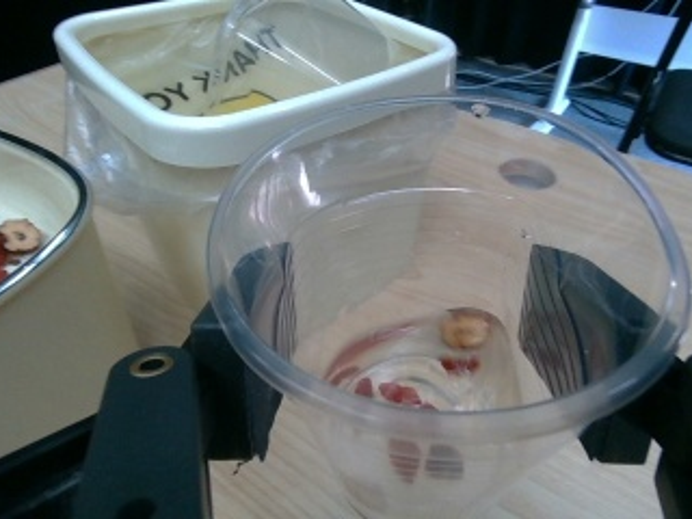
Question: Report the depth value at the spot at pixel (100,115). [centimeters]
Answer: That's 22.2 centimeters.

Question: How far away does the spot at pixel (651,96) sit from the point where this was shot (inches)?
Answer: I'd say 34.8 inches.

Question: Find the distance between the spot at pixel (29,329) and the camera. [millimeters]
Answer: 144 millimeters or so.

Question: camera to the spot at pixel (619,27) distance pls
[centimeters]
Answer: 145.5 centimeters.

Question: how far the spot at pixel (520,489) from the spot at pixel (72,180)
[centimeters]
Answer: That's roughly 23.1 centimeters.

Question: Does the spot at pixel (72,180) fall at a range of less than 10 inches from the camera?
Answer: yes

